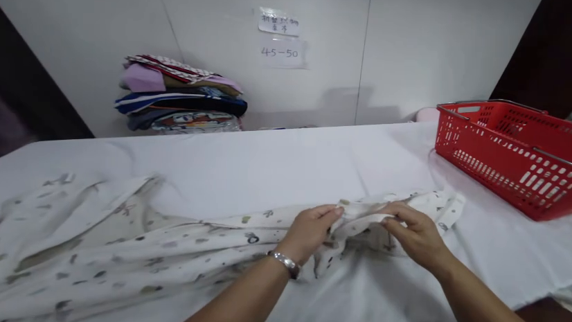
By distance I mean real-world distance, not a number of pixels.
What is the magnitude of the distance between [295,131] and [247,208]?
1.516 feet

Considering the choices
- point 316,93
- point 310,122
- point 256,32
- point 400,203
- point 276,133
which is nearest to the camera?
point 400,203

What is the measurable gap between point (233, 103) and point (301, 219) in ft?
2.848

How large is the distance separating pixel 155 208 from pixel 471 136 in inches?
33.77

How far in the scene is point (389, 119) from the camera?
170.9 centimetres

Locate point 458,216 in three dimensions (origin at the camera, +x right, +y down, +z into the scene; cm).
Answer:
(40.7, 18.0, 46.8)

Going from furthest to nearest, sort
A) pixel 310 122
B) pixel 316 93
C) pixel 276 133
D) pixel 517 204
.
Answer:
pixel 310 122 > pixel 316 93 > pixel 276 133 > pixel 517 204

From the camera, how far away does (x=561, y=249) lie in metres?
0.388

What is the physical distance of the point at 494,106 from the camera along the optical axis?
600mm

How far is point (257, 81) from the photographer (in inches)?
48.78

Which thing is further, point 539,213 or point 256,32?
point 256,32

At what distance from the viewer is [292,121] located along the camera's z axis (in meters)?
1.542

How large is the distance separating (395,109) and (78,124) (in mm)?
1958

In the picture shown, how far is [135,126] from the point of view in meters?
1.071

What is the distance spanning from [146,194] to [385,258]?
23.26 inches

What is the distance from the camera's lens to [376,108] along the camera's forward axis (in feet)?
5.200

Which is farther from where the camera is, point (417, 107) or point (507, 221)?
point (417, 107)

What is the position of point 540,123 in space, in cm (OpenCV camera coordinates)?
(83.2, -14.8, 51.2)

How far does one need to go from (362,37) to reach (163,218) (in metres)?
1.435

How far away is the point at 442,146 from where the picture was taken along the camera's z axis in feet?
2.149

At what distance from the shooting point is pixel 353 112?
1549mm

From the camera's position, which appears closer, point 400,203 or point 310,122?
point 400,203

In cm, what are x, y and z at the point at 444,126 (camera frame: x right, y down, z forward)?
(52.1, -14.2, 60.3)
